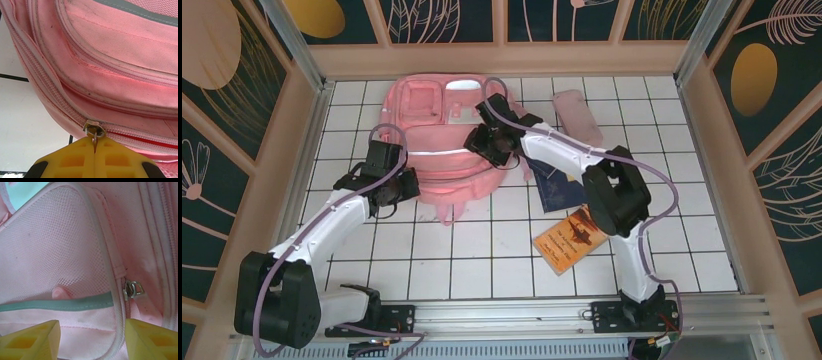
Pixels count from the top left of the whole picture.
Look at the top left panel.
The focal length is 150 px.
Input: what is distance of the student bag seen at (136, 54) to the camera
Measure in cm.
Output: 15.1
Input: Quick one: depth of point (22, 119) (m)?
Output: 0.165
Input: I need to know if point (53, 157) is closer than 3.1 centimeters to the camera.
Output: no
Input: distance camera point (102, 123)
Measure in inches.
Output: 3.7
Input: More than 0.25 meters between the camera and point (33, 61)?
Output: no
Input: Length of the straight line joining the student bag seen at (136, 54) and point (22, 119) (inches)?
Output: 5.4
